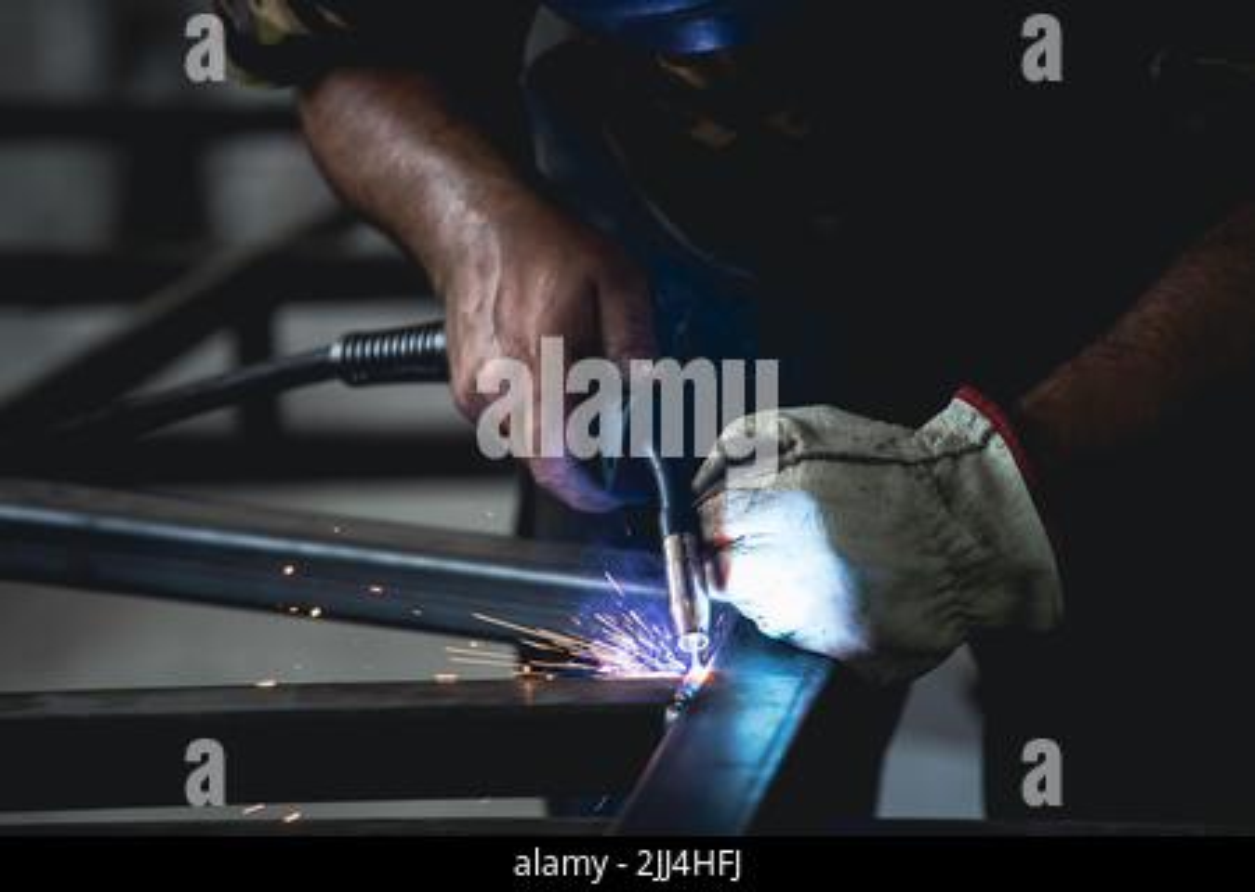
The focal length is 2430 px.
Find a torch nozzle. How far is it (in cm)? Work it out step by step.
Position in the image: (687, 595)
Opposite edges: (679, 533), (698, 656)
Apparent size = √((698 - 679)² + (656 - 533)²) = 124 px
Physical size ≈ 6.0 cm
Depth = focal length × physical size / apparent size = 2430 × 6.0 / 124 = 117.6 cm
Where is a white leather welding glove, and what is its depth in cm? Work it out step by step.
Position in the image: (877, 533)
Opposite edges: (698, 505), (1055, 561)
Apparent size = √((1055 - 698)² + (561 - 505)²) = 361 px
Physical size ≈ 17.1 cm
Depth = focal length × physical size / apparent size = 2430 × 17.1 / 361 = 115.1 cm
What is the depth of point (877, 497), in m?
1.14
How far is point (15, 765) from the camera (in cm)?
119.1
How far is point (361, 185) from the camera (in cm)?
153.7
